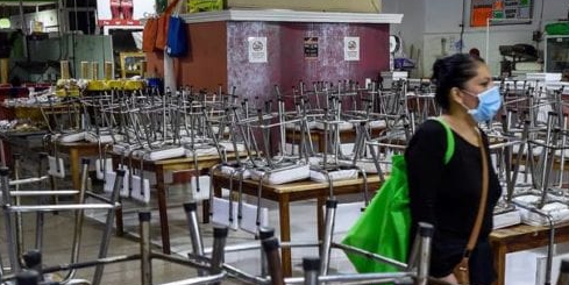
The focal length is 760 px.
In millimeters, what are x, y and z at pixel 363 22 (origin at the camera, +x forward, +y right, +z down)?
(9347, 966, -1467)

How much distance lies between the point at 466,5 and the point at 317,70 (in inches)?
247

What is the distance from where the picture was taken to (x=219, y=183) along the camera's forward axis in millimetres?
4600

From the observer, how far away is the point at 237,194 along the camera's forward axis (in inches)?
181

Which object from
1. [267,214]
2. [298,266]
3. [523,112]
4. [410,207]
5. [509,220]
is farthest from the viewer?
[523,112]

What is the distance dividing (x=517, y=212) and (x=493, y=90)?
22.5 inches

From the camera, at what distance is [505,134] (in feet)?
17.3

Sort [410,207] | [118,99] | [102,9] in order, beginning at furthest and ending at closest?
[102,9] > [118,99] > [410,207]

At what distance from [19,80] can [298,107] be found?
22.7ft

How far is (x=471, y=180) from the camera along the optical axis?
245 cm

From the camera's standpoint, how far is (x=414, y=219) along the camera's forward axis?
2416 mm

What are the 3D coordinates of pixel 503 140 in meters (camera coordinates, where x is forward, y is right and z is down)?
(4.31, 1.23, -0.01)

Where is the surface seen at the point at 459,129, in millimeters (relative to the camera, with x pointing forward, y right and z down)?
(2470, 563, -41)

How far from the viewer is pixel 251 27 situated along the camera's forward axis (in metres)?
8.35

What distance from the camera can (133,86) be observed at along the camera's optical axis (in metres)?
9.30

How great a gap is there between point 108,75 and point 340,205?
702cm

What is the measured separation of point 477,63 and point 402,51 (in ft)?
41.9

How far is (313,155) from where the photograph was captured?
190 inches

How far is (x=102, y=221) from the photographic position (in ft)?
21.2

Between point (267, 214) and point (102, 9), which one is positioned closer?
point (267, 214)

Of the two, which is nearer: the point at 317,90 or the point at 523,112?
the point at 523,112

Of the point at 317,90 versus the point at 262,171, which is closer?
the point at 262,171

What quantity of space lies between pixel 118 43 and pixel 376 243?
1204 cm
